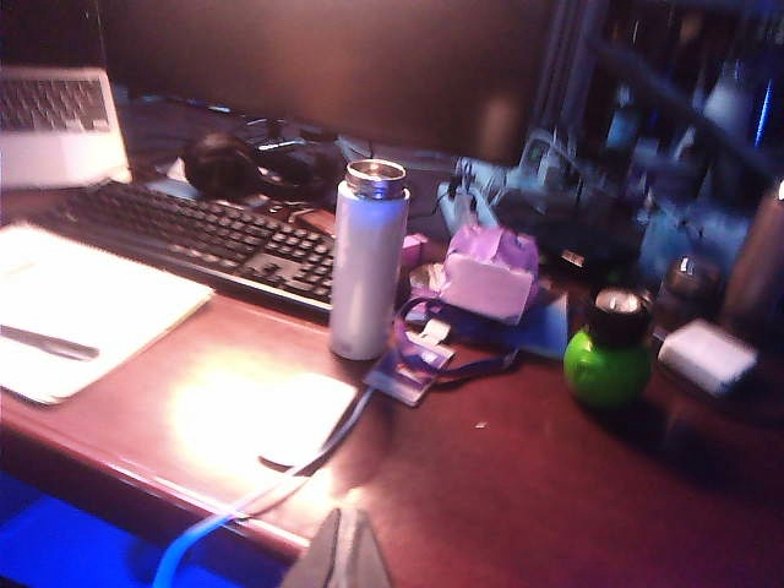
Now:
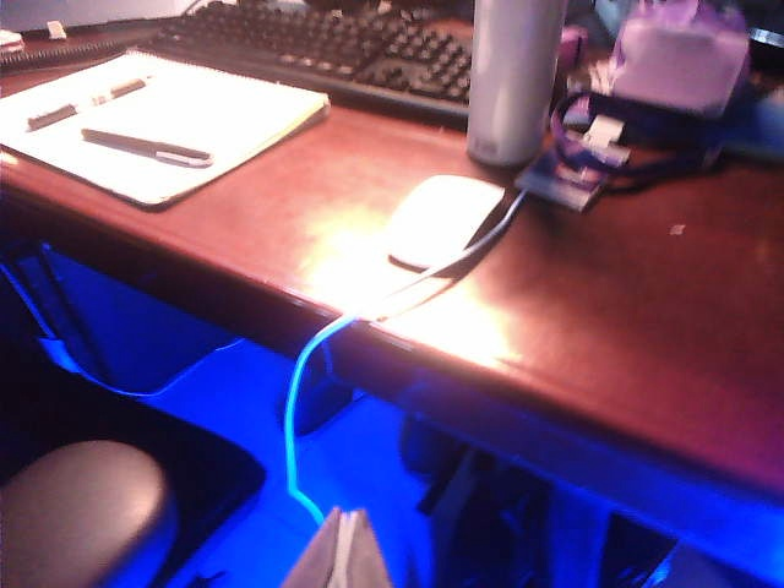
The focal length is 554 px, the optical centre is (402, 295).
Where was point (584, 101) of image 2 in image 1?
[421, 306]
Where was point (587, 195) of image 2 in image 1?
[418, 391]
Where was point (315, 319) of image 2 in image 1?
[189, 517]
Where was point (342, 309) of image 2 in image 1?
[216, 509]
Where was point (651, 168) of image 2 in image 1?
[465, 369]
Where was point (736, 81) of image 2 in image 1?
[526, 302]
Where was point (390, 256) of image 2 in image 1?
[260, 457]
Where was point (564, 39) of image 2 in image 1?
[408, 245]
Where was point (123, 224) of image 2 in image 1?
[14, 423]
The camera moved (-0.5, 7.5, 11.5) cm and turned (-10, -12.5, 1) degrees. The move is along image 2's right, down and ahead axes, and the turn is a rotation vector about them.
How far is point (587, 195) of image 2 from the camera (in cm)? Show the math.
Same point in image 1: (418, 391)
Lens distortion: small
Without the rotation = (418, 391) rotated by (10, 12.5, -1) degrees = (542, 293)
Shift in y = 293 - 195 = 98 px
Pixels from centre = 293 - 295 = -2 px
Depth = (focal length × move down - pixels from centre × move ahead) / shift = (554 × 7.5 - (-2) × 11.5) / 98 = (4155 - (-23)) / 98 = 4178 / 98 = 42.6 cm
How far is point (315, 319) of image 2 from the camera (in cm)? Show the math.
Same point in image 1: (189, 517)
Lens distortion: small
Without the rotation = (189, 517) rotated by (10, 12.5, -1) degrees = (329, 404)
Shift in y = 404 - 319 = 85 px
Pixels from centre = 404 - 295 = 109 px
Depth = (focal length × move down - pixels from centre × move ahead) / shift = (554 × 7.5 - 109 × 11.5) / 85 = (4155 - 1253.5) / 85 = 2901.5 / 85 = 34.1 cm
